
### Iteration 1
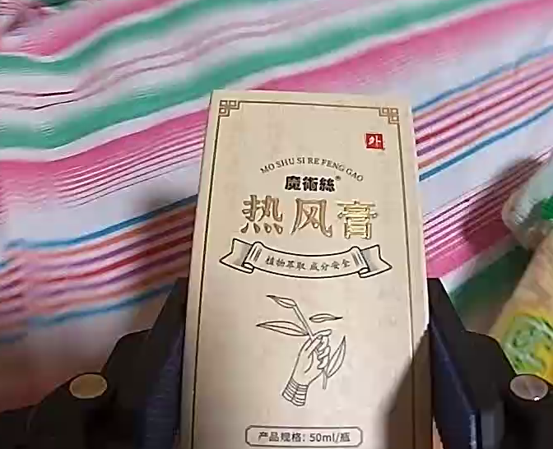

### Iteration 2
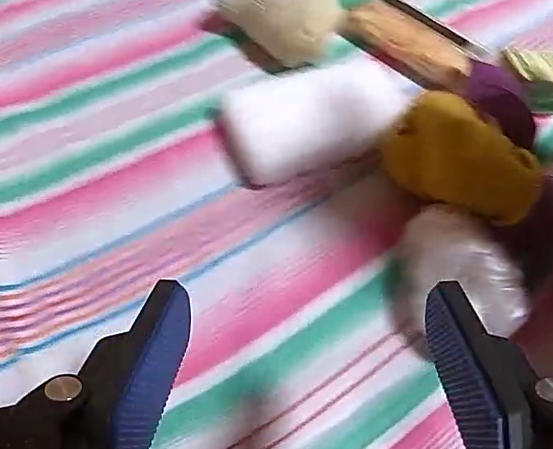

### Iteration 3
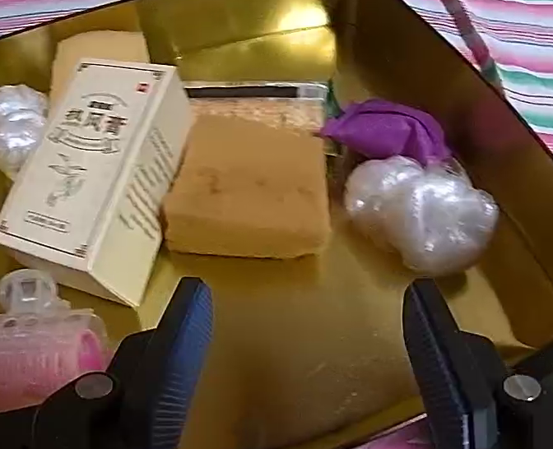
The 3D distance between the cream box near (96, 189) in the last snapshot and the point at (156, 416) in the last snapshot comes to 12 cm.
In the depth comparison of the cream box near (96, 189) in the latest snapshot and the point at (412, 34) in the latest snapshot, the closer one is the cream box near (96, 189) in the latest snapshot.
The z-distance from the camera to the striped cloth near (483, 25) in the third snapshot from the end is 24 cm.
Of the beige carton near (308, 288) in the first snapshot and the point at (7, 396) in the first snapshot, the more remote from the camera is the point at (7, 396) in the first snapshot.
